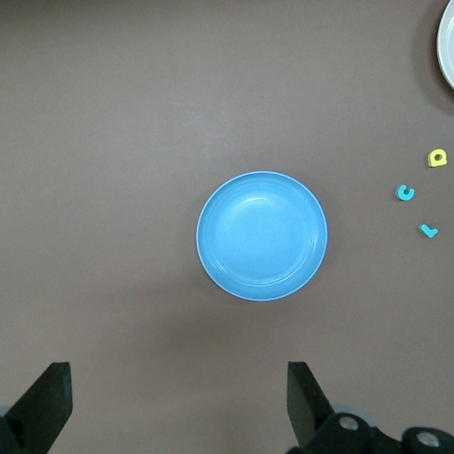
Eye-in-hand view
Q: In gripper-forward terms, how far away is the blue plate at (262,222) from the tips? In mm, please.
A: 410 mm.
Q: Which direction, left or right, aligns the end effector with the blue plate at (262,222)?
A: Right.
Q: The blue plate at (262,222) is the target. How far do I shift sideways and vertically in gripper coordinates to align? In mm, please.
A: Right 101 mm / up 39 mm.
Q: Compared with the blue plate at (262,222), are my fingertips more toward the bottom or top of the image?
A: Bottom.
